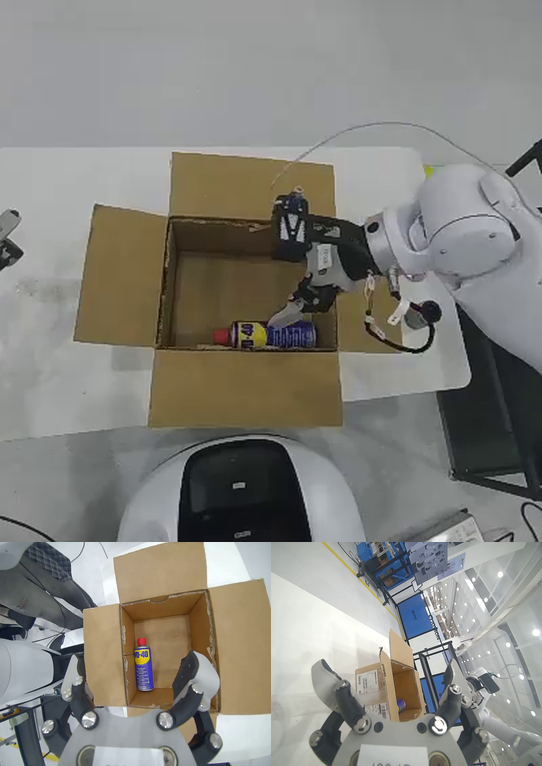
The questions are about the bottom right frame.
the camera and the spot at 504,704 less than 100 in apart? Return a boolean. false
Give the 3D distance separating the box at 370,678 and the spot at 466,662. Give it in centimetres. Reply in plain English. The vector from the box at 370,678 to the spot at 466,662 has a length of 745.5 cm.
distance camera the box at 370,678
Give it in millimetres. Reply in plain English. From the viewpoint of this photo, the box at 370,678 is 349 mm away.
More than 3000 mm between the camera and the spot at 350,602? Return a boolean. false
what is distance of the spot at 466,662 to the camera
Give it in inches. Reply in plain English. The estimated depth of the spot at 466,662 from the camera is 252.3 in.
